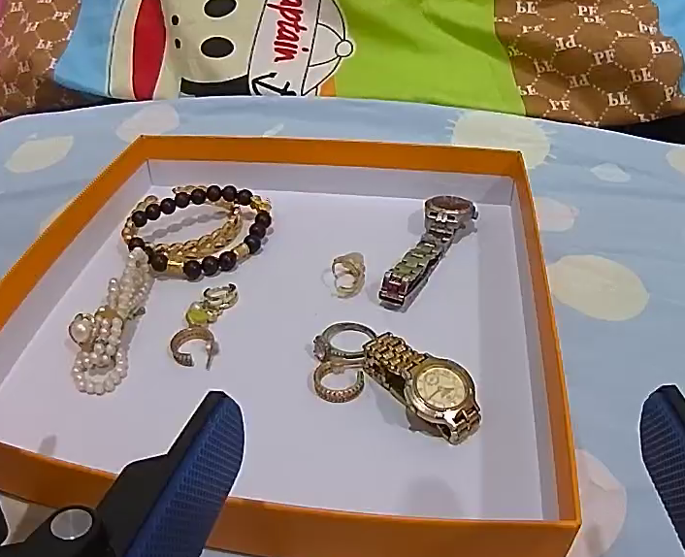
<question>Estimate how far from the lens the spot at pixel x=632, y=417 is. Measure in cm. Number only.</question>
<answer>18.7</answer>
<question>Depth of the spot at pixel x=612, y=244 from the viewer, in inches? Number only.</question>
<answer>10.7</answer>
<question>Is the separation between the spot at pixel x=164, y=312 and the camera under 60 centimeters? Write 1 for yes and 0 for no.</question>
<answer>1</answer>
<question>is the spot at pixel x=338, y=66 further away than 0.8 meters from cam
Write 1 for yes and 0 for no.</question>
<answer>0</answer>
